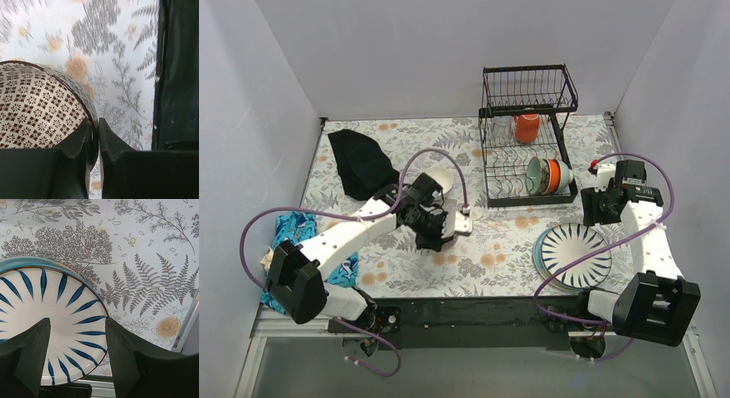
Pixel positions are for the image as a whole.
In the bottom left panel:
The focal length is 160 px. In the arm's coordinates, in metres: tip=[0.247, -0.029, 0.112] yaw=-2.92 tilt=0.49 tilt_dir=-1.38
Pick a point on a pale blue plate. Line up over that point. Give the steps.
Pale blue plate: pixel (8, 265)
Going straight down, the gripper lands at: (77, 294)
Error right in the picture ≈ -0.086 m
Error up in the picture ≈ 0.039 m
Picture right, in the arm's axes = (cos(yaw), sin(yaw)) = (cos(-2.92), sin(-2.92)) = (-0.976, -0.220)
Picture up, in the arm's axes = (-sin(yaw), cos(yaw)) = (0.220, -0.976)
Move = error right × picture right + error up × picture up = -0.086 × (-0.976, -0.220) + 0.039 × (0.220, -0.976) = (0.093, -0.019) m
Goal = tip + move = (0.247, -0.029) + (0.093, -0.019) = (0.340, -0.048) m
Length of the move = √(0.093² + (-0.019)²) = 0.095 m
Already lined up (within 0.02 m)? 0.095 ≥ 0.02, so no
